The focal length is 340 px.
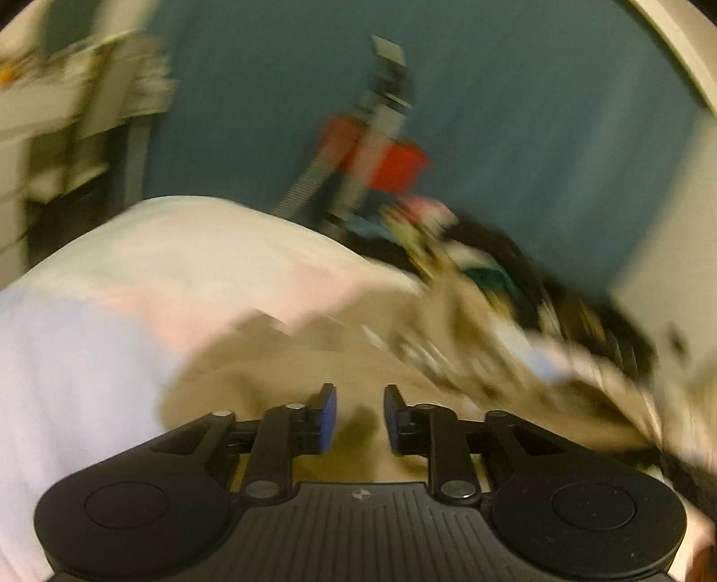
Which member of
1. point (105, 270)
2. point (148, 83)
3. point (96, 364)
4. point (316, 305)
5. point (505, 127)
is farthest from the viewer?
point (505, 127)

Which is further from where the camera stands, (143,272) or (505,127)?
(505,127)

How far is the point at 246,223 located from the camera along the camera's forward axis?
461 millimetres

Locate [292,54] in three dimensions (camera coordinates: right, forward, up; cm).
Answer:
(-30.0, 115.3, 114.6)

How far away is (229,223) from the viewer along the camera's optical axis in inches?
17.35

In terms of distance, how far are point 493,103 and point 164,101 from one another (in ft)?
5.099

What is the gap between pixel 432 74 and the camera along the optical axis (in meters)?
1.191

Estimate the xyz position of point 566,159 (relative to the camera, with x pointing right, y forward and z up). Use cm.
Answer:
(101.0, 131.0, 75.5)

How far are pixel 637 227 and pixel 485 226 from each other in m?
1.200

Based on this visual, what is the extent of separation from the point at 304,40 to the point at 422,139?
71.9cm

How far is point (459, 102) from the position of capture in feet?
4.108

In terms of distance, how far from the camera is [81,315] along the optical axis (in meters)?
0.222

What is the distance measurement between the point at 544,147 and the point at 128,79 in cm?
177.7

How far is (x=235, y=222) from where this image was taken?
1.472 feet

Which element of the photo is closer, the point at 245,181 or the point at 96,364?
the point at 96,364

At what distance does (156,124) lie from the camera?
1267 mm

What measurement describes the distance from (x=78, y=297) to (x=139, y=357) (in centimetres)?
9.5

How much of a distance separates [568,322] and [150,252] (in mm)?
1593

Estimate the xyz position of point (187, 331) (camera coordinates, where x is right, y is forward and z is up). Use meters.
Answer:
(-0.158, 0.281, -0.017)

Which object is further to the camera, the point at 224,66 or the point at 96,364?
the point at 224,66

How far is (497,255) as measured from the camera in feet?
3.914

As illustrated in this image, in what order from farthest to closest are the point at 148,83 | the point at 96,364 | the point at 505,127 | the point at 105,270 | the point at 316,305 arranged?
the point at 505,127
the point at 148,83
the point at 316,305
the point at 105,270
the point at 96,364

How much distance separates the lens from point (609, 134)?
3.921 feet
